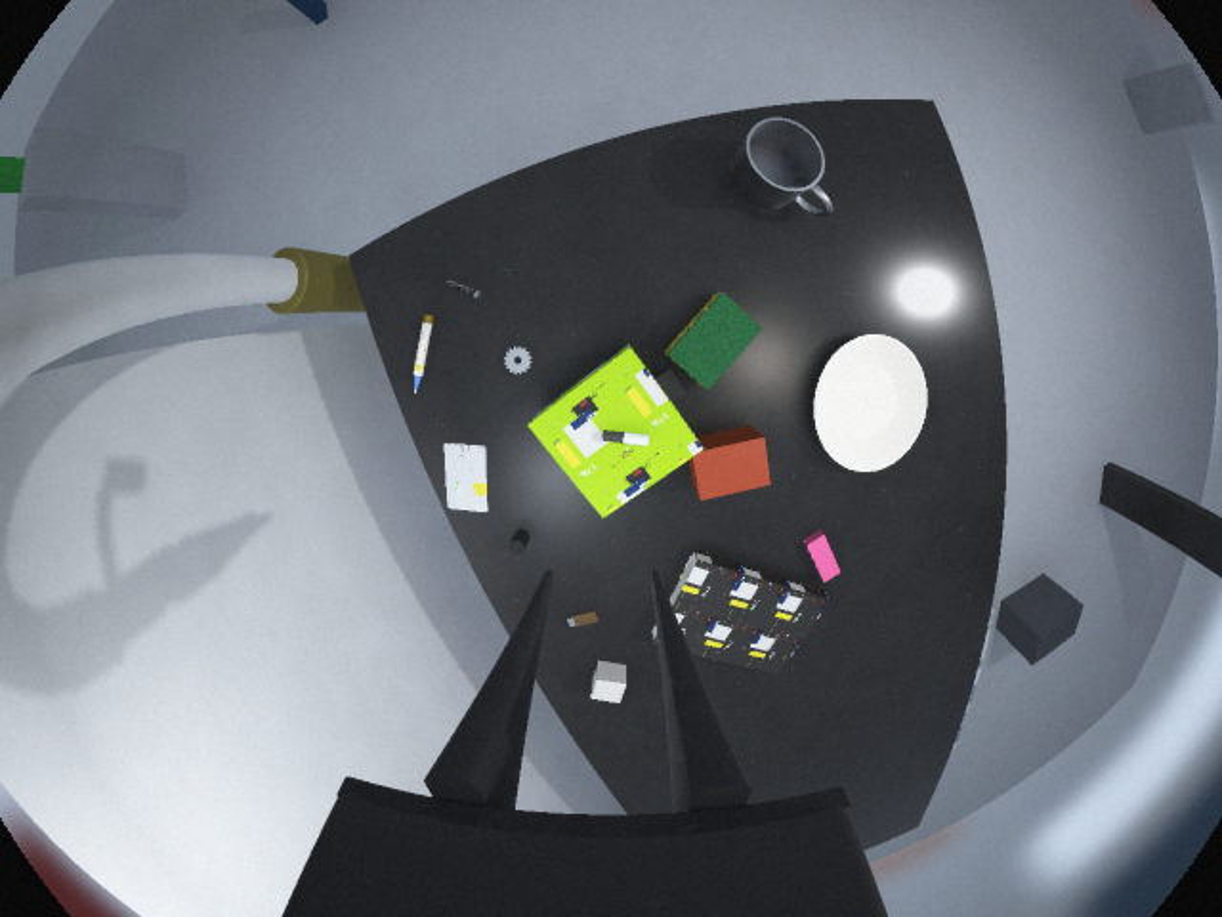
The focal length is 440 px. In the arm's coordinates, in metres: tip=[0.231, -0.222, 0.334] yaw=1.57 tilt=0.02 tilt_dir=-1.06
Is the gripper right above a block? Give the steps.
Block: pixel (669, 384)
Spot straight below the gripper: (615, 419)
Error right in the image: about 0.057 m
Error up in the image: about 0.026 m
Image right, in the arm's axes = (cos(yaw), sin(yaw)) = (cos(1.57), sin(1.57)) = (0.001, 1.000)
Image up, in the arm's axes = (-sin(yaw), cos(yaw)) = (-1.000, 0.001)
Move = error right * image right + error up * image up = 0.057 * (0.001, 1.000) + 0.026 * (-1.000, 0.001) = (-0.026, 0.057) m
Goal = tip + move = (0.231, -0.222) + (-0.026, 0.057) = (0.205, -0.165) m
Distance to move = sqrt((-0.026)^2 + 0.057^2) = 0.063 m
Lined up (within 0.02 m)? 0.063 >= 0.02, so no
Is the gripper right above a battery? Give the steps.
Battery: pixel (625, 438)
Spot straight below the gripper: (615, 419)
Error right in the image: about 0.009 m
Error up in the image: about -0.016 m
Image right, in the arm's axes = (cos(yaw), sin(yaw)) = (cos(1.57), sin(1.57)) = (0.001, 1.000)
Image up, in the arm's axes = (-sin(yaw), cos(yaw)) = (-1.000, 0.001)
Move = error right * image right + error up * image up = 0.009 * (0.001, 1.000) + (-0.016) * (-1.000, 0.001) = (0.016, 0.009) m
Goal = tip + move = (0.231, -0.222) + (0.016, 0.009) = (0.247, -0.213) m
Distance to move = sqrt(0.016^2 + 0.009^2) = 0.018 m
Lined up (within 0.02 m)? 0.018 < 0.02, so yes
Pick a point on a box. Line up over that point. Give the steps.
Box: pixel (615, 411)
Spot straight below the gripper: (615, 419)
Error right in the image: about 0.000 m
Error up in the image: about 0.007 m
Image right, in the arm's axes = (cos(yaw), sin(yaw)) = (cos(1.57), sin(1.57)) = (0.001, 1.000)
Image up, in the arm's axes = (-sin(yaw), cos(yaw)) = (-1.000, 0.001)
Move = error right * image right + error up * image up = 0.000 * (0.001, 1.000) + 0.007 * (-1.000, 0.001) = (-0.007, 0.000) m
Goal = tip + move = (0.231, -0.222) + (-0.007, 0.000) = (0.224, -0.222) m
Distance to move = sqrt((-0.007)^2 + 0.000^2) = 0.007 m
Lined up before the move (within 0.02 m)? 0.007 < 0.02, so yes
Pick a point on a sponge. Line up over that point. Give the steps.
Sponge: pixel (713, 341)
Spot straight below the gripper: (615, 419)
Error right in the image: about 0.099 m
Error up in the image: about 0.074 m
Image right, in the arm's axes = (cos(yaw), sin(yaw)) = (cos(1.57), sin(1.57)) = (0.001, 1.000)
Image up, in the arm's axes = (-sin(yaw), cos(yaw)) = (-1.000, 0.001)
Move = error right * image right + error up * image up = 0.099 * (0.001, 1.000) + 0.074 * (-1.000, 0.001) = (-0.074, 0.099) m
Goal = tip + move = (0.231, -0.222) + (-0.074, 0.099) = (0.157, -0.123) m
Distance to move = sqrt((-0.074)^2 + 0.099^2) = 0.124 m
Lined up before the move (within 0.02 m)? 0.124 >= 0.02, so no
